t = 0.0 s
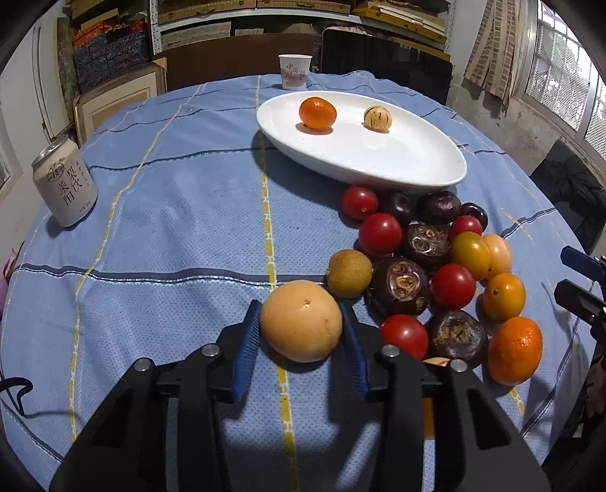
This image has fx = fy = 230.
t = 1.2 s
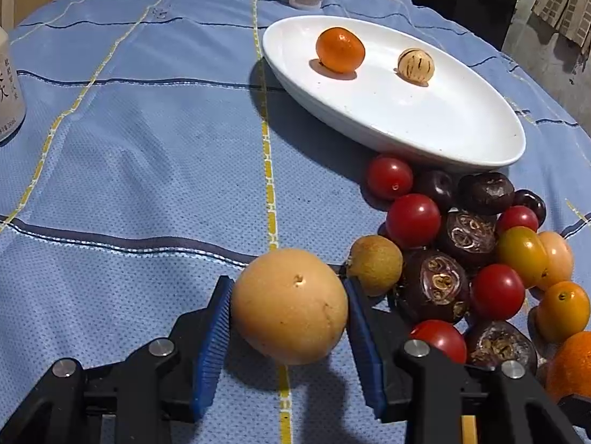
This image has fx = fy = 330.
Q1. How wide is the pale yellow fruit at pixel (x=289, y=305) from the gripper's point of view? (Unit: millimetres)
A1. Approx. 39 mm.

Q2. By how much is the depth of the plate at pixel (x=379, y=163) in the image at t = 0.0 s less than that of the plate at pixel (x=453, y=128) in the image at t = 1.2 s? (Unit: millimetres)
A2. 39 mm.

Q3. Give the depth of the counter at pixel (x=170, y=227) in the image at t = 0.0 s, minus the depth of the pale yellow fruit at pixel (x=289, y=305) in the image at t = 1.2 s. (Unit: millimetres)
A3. 71 mm.

